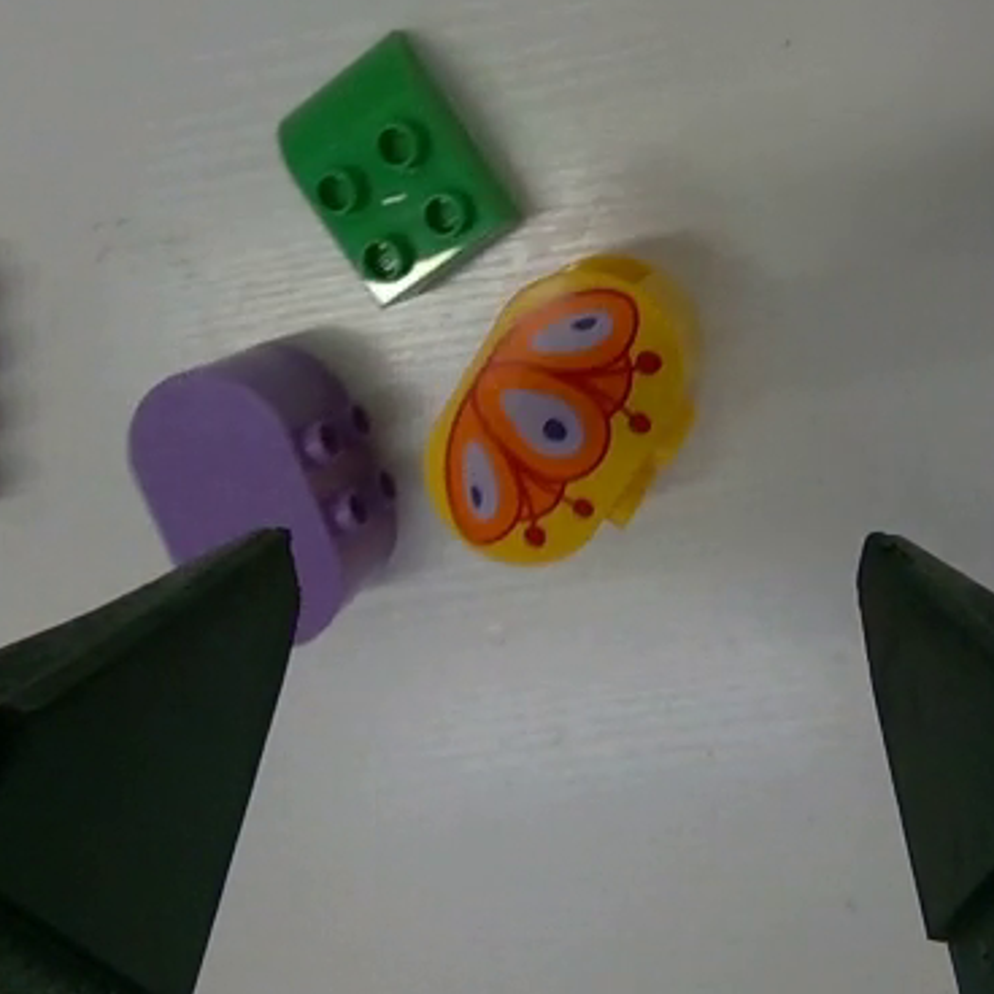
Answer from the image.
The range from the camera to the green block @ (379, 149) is 21 cm.
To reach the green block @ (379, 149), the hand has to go left.
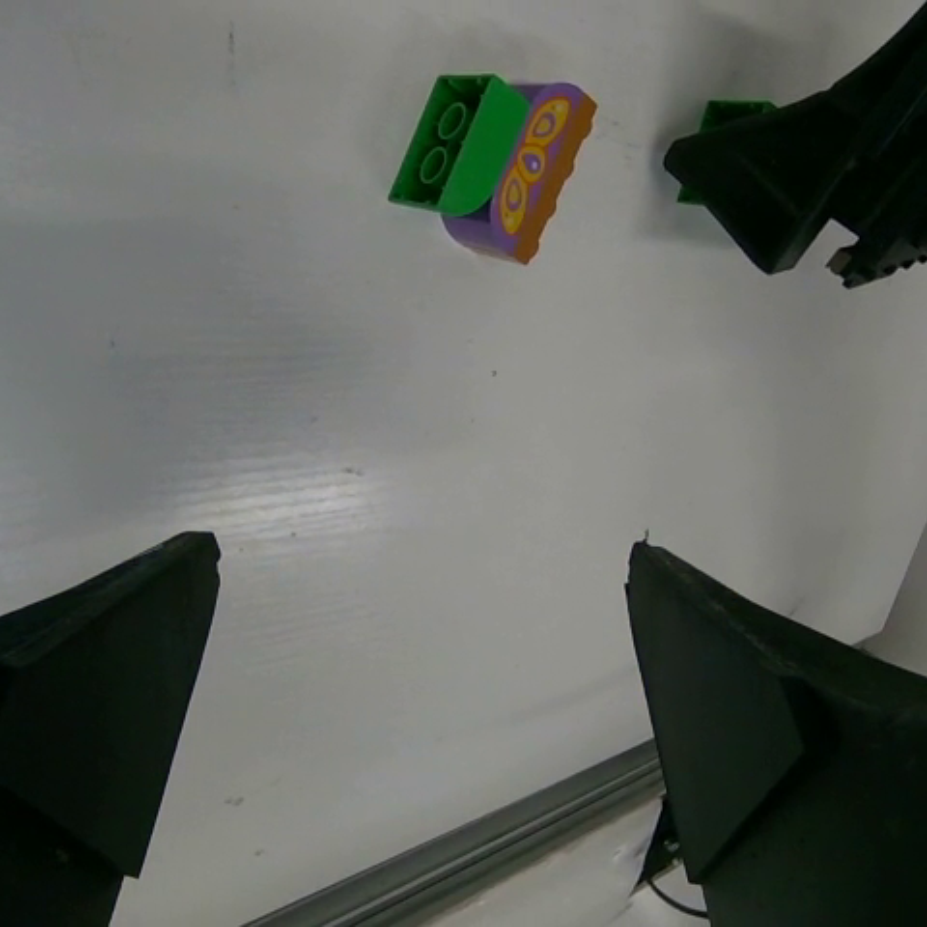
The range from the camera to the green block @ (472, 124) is 25 cm.
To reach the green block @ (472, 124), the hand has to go right.
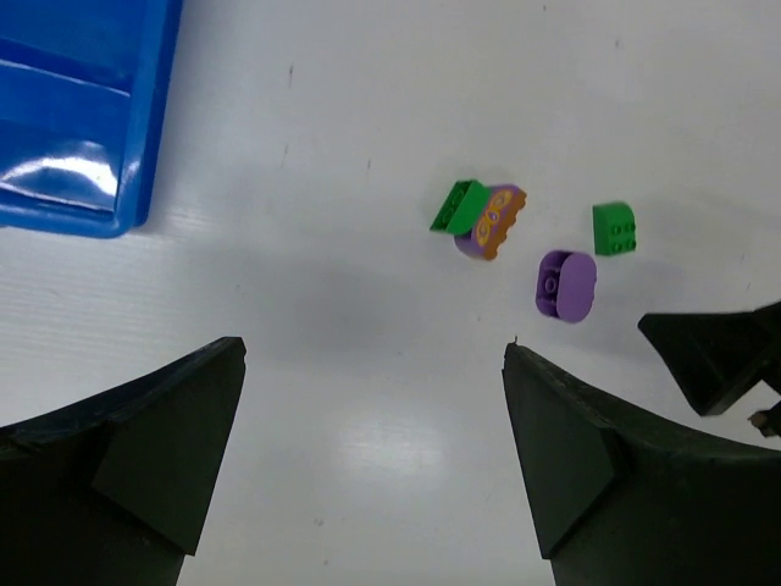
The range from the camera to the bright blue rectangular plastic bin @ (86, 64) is 30 cm.
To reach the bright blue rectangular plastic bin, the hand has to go left.
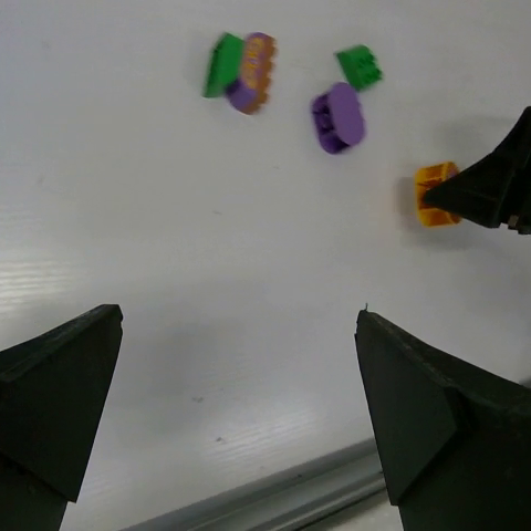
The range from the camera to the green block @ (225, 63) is 37 cm.
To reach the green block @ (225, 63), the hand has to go left.
